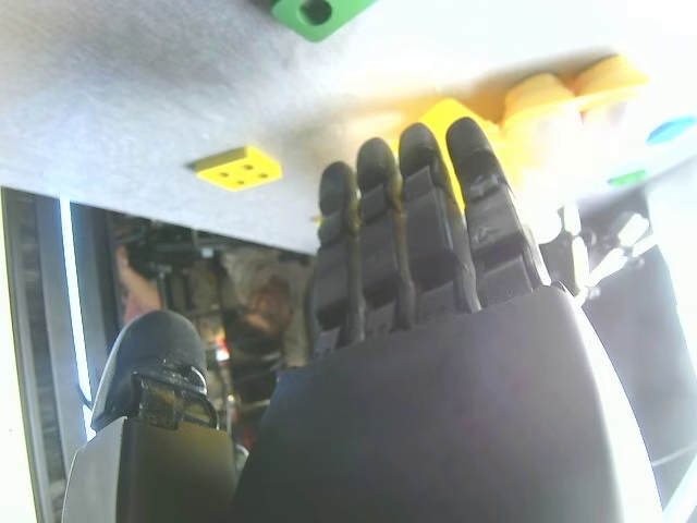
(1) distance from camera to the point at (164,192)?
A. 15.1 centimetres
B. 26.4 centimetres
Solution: B
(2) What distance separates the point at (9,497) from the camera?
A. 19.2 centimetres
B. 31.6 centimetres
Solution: B
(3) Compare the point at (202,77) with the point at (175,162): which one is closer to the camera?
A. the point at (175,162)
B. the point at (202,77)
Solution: B
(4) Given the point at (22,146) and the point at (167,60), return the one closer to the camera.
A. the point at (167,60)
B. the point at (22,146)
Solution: A
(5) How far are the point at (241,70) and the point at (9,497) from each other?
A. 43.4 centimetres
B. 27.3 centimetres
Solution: A
